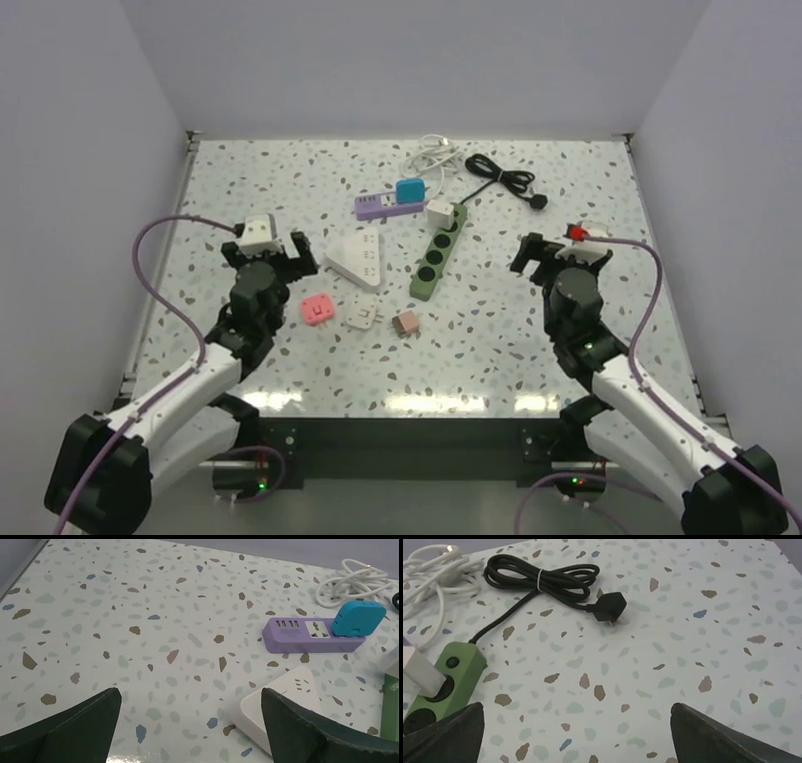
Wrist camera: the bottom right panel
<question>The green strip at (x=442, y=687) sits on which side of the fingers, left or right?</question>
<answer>left</answer>
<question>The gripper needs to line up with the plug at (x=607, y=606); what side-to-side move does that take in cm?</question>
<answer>3.5 right</answer>
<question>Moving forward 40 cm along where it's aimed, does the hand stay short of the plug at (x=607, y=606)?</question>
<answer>No</answer>
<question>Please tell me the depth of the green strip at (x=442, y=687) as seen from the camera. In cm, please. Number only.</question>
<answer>36.1</answer>
